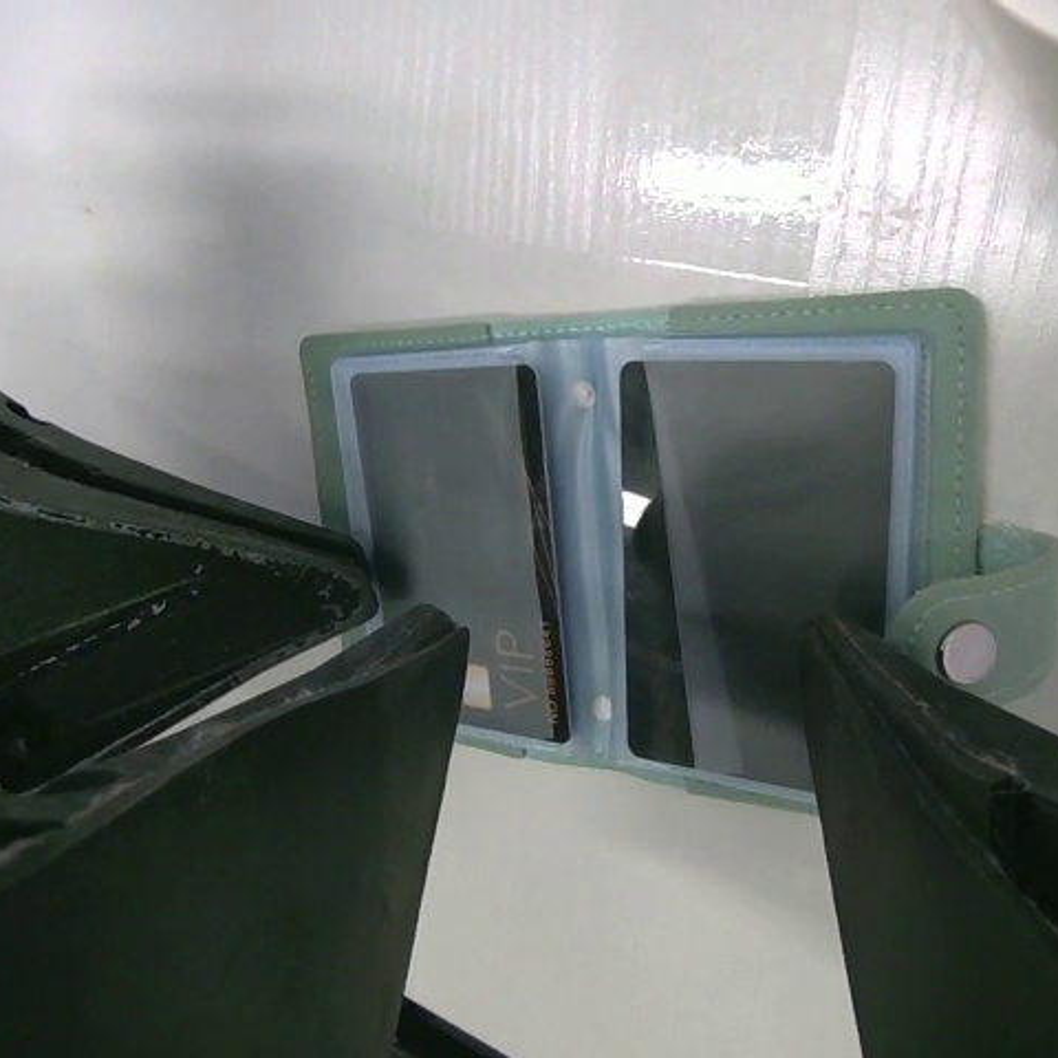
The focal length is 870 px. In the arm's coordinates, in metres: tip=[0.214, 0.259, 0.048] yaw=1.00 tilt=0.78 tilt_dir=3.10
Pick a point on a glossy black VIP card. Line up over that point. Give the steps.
Glossy black VIP card: pixel (450, 435)
Where the gripper would land: (701, 583)
Offset right in the image ≈ -0.062 m
Offset up in the image ≈ 0.027 m
Image right, in the arm's axes = (cos(yaw), sin(yaw)) = (cos(1.00), sin(1.00)) = (0.540, 0.841)
Image up, in the arm's axes = (-sin(yaw), cos(yaw)) = (-0.841, 0.540)
Move = offset right × image right + offset up × image up = -0.062 × (0.540, 0.841) + 0.027 × (-0.841, 0.540) = (-0.056, -0.038) m
Target = tip + move = (0.214, 0.259) + (-0.056, -0.038) = (0.158, 0.221) m
Length of the move = √((-0.056)² + (-0.038)²) = 0.068 m
Lined up to begin with (within 0.02 m)? 0.068 ≥ 0.02, so no
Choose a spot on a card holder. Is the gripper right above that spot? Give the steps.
Card holder: pixel (631, 494)
Where the gripper would land: (701, 583)
Offset right in the image ≈ -0.016 m
Offset up in the image ≈ 0.017 m
Image right, in the arm's axes = (cos(yaw), sin(yaw)) = (cos(1.00), sin(1.00)) = (0.540, 0.841)
Image up, in the arm's axes = (-sin(yaw), cos(yaw)) = (-0.841, 0.540)
Move = offset right × image right + offset up × image up = -0.016 × (0.540, 0.841) + 0.017 × (-0.841, 0.540) = (-0.023, -0.004) m
Target = tip + move = (0.214, 0.259) + (-0.023, -0.004) = (0.191, 0.255) m
Length of the move = √((-0.023)² + (-0.004)²) = 0.023 m
Lined up (within 0.02 m)? 0.023 ≥ 0.02, so no
